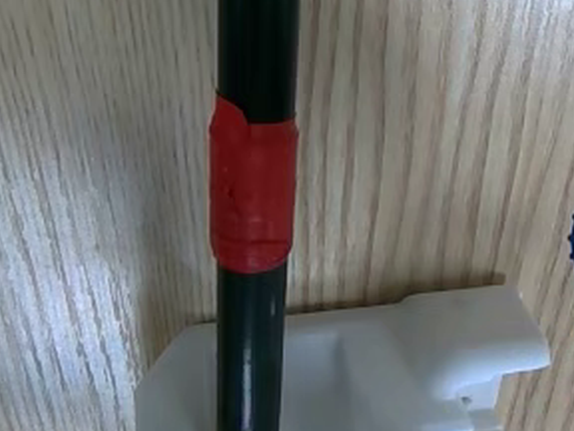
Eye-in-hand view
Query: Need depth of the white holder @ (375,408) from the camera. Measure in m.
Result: 0.16 m
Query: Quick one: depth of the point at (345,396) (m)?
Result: 0.16 m
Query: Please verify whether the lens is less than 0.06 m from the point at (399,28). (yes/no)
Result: no
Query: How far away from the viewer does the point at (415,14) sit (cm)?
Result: 14 cm
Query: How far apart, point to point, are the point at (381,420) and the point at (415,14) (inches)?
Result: 3 in
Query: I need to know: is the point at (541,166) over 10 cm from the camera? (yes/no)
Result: yes
